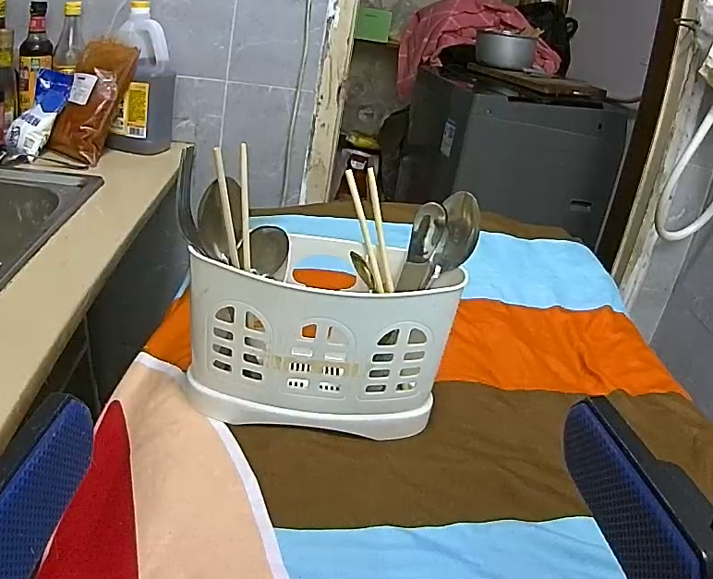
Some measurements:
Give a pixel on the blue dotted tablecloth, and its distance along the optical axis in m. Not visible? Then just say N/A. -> N/A
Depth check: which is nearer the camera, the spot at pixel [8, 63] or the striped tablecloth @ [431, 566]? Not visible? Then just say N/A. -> The striped tablecloth @ [431, 566]
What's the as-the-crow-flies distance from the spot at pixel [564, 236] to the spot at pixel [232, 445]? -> Roughly 0.585 m
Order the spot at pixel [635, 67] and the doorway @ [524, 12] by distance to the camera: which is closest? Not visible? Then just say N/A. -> The spot at pixel [635, 67]
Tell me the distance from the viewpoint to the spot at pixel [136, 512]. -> Roughly 0.312 m
